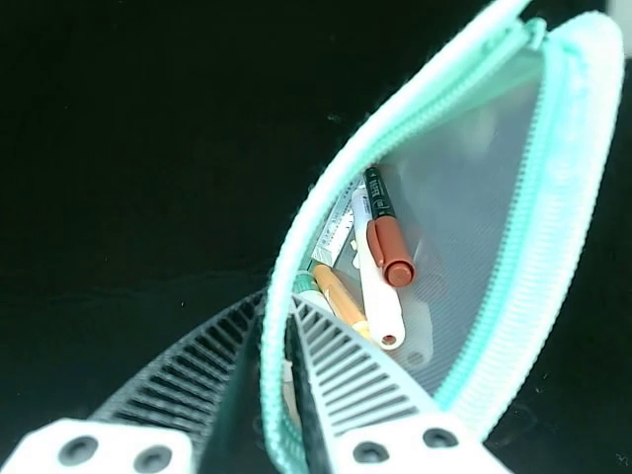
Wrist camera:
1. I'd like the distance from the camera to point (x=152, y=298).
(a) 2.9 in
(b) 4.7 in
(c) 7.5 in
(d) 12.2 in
(d)
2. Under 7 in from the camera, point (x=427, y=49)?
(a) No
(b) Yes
(a)
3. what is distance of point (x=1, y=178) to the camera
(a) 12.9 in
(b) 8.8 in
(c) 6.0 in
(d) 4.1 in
(a)
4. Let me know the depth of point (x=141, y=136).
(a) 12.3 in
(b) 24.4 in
(a)
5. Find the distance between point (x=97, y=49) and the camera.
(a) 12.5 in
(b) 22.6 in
(a)
